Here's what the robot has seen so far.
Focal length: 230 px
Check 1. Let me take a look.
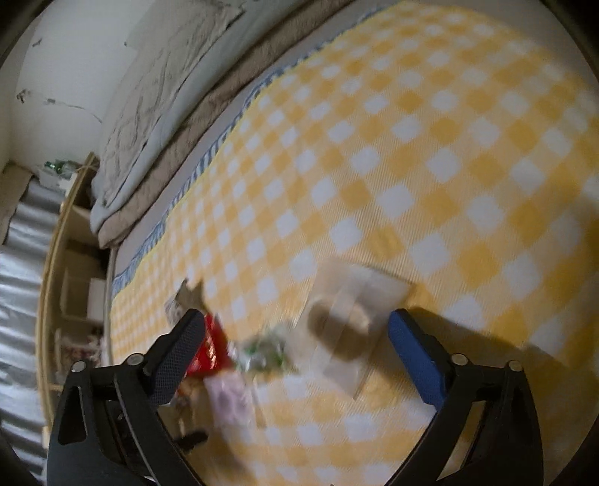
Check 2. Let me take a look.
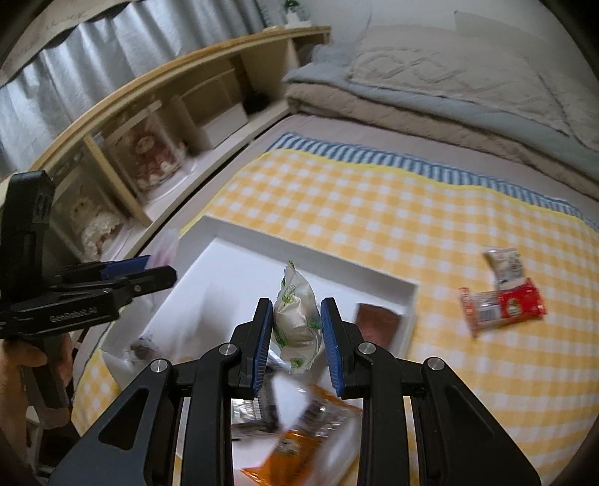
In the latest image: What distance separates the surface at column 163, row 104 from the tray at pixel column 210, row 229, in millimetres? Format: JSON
{"estimate_mm": 430}

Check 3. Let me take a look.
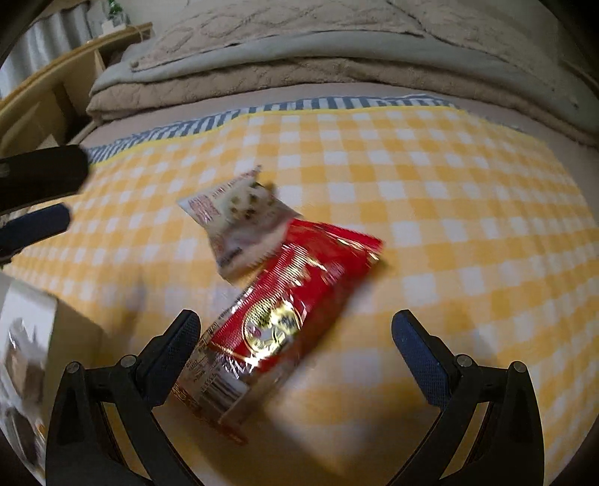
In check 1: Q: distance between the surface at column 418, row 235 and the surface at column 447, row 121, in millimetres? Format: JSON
{"estimate_mm": 80}

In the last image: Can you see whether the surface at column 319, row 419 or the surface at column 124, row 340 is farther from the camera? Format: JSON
{"estimate": "surface at column 124, row 340"}

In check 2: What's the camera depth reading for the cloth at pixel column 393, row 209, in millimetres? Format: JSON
{"estimate_mm": 328}

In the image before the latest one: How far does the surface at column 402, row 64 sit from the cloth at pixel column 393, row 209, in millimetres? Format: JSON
{"estimate_mm": 479}

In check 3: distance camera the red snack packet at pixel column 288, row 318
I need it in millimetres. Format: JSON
{"estimate_mm": 103}

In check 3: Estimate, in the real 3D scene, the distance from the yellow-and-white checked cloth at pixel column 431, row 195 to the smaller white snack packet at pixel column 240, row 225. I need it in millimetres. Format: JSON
{"estimate_mm": 142}

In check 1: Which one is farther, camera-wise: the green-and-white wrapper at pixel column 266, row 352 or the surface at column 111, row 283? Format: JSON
{"estimate": "surface at column 111, row 283"}

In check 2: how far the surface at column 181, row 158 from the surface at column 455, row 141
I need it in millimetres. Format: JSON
{"estimate_mm": 683}

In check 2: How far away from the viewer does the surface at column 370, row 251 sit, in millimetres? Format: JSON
{"estimate_mm": 296}

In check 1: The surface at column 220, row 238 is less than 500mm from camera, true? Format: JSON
{"estimate": true}

